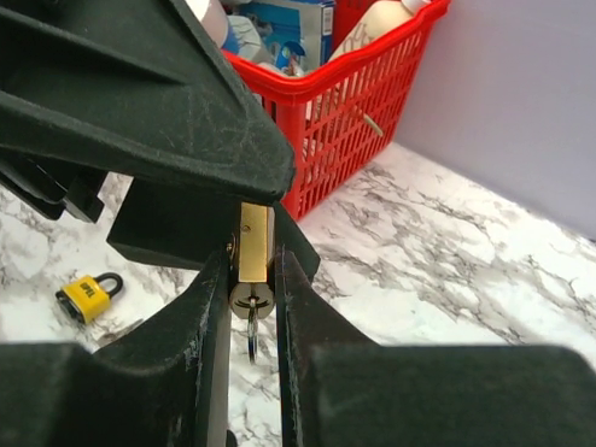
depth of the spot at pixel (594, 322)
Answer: ~54.3cm
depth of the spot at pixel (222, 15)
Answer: ~57.8cm
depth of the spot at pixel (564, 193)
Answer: ~63.0cm
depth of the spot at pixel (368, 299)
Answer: ~55.6cm
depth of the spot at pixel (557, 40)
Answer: ~53.5cm
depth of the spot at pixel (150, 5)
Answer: ~12.1cm
